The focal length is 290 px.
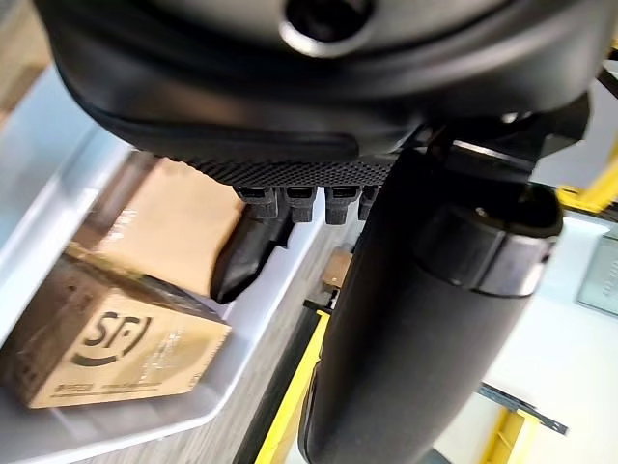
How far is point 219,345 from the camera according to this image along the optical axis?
0.470 m

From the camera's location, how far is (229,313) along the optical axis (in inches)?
20.22

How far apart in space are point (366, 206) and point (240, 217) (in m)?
0.336

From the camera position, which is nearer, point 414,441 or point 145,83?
point 145,83

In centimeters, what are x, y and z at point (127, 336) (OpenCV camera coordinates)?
(-23.0, 10.8, 34.4)

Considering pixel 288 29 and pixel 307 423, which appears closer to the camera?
pixel 288 29

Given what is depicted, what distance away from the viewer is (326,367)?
0.075 meters

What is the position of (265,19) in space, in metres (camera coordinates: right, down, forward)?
(-0.008, -0.029, 0.038)

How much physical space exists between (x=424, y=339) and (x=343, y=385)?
0.025 metres

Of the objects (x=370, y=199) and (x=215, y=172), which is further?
(x=370, y=199)

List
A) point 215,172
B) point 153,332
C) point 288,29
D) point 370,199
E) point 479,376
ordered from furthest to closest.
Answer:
point 153,332
point 370,199
point 215,172
point 479,376
point 288,29

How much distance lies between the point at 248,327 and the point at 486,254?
0.499 meters

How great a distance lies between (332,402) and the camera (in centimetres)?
7.4

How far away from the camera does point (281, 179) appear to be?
0.089 meters

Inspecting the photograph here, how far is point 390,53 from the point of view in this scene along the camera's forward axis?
4.1 cm

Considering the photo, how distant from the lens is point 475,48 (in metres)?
0.038

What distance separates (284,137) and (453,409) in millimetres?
68

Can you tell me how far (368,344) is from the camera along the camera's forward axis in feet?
0.202

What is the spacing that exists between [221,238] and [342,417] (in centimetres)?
39.4

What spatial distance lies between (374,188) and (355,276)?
8.0 centimetres

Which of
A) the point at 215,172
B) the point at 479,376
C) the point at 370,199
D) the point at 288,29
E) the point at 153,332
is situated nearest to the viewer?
the point at 288,29

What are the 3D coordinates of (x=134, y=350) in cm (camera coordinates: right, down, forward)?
(-22.9, 12.8, 35.6)

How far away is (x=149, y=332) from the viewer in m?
0.363
